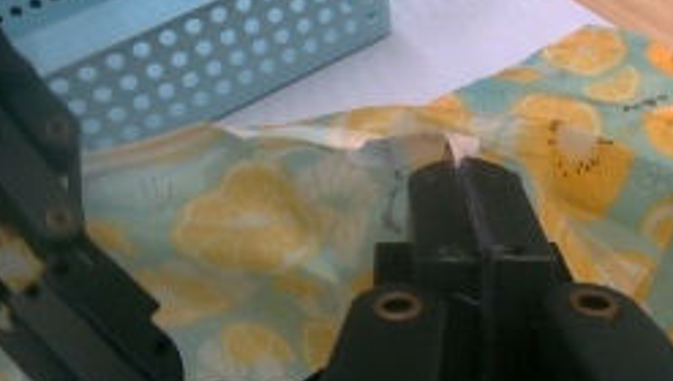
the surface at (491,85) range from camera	34 cm.
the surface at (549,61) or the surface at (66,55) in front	The surface at (549,61).
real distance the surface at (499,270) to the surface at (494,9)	35 cm.
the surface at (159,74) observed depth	34 cm.
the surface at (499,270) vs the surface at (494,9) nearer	The surface at (499,270).
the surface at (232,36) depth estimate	34 cm.
